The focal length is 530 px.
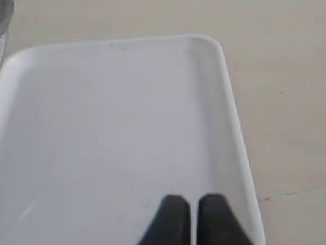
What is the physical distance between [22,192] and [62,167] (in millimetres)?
31

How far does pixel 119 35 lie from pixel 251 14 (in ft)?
0.44

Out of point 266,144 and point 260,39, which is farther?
point 260,39

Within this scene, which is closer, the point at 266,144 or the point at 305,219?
the point at 305,219

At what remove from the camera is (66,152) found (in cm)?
39.1

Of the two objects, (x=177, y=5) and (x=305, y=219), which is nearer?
(x=305, y=219)

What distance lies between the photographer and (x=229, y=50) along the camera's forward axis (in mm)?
482

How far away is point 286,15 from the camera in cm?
52.4

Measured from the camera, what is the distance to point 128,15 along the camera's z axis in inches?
21.53

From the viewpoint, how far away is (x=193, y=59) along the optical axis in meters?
0.47

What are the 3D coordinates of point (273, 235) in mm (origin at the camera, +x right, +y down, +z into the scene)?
(65, 67, 317)

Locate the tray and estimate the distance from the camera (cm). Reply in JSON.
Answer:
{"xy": [94, 154], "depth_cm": 38.6}

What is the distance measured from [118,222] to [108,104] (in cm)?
12.2

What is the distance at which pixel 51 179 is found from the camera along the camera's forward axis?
1.217 ft

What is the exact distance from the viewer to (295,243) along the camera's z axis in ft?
1.02

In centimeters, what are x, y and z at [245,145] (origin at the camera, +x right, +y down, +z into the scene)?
(5.9, 1.7, 37.9)

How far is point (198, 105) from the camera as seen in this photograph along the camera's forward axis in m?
0.42

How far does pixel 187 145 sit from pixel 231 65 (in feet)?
0.37
